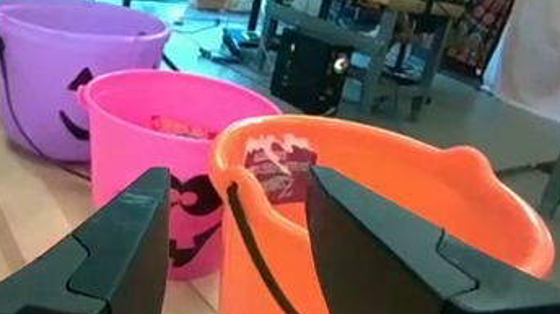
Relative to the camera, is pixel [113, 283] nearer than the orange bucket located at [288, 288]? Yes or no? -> Yes.
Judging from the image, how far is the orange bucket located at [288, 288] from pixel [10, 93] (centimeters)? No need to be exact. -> About 35 cm.
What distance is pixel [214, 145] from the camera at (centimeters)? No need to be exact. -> About 27 cm.
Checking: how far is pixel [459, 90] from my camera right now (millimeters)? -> About 4834 mm.
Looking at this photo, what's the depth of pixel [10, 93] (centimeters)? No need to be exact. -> About 44 cm.
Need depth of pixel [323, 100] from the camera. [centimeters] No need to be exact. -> About 341 cm.
